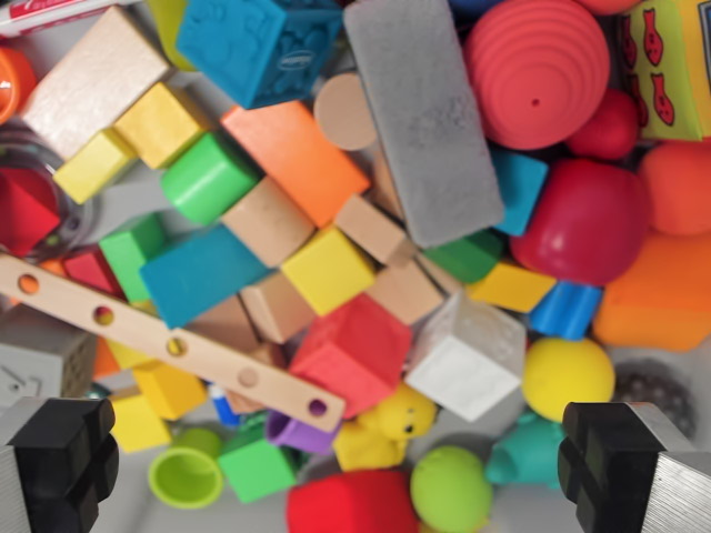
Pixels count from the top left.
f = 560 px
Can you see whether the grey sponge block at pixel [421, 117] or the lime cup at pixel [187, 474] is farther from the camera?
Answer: The lime cup.
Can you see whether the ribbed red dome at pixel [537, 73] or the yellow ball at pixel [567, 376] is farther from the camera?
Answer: The yellow ball.
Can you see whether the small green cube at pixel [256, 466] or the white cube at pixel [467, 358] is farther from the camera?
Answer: The small green cube.
